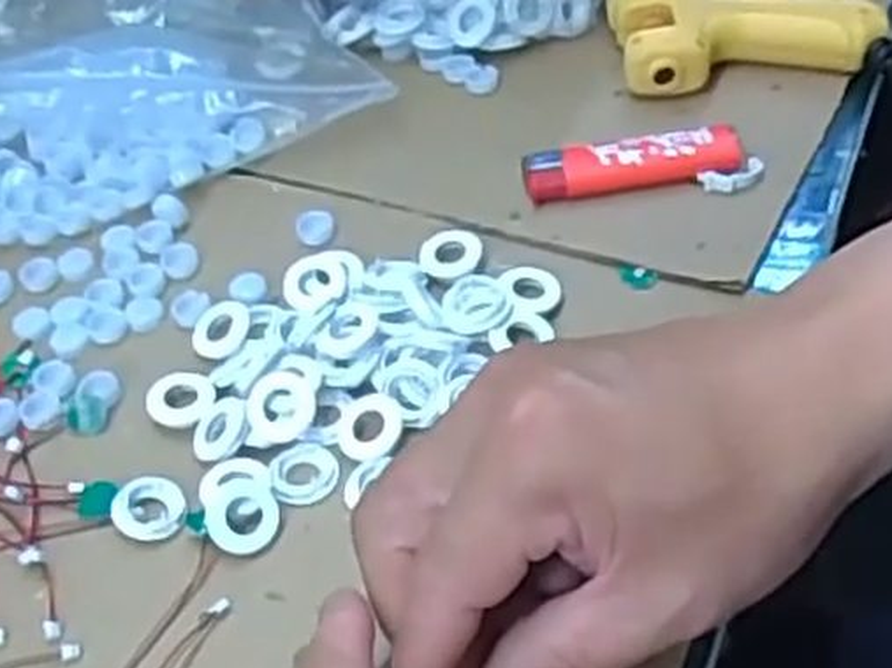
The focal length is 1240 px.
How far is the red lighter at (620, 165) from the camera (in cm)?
47.4
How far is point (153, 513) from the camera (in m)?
0.392
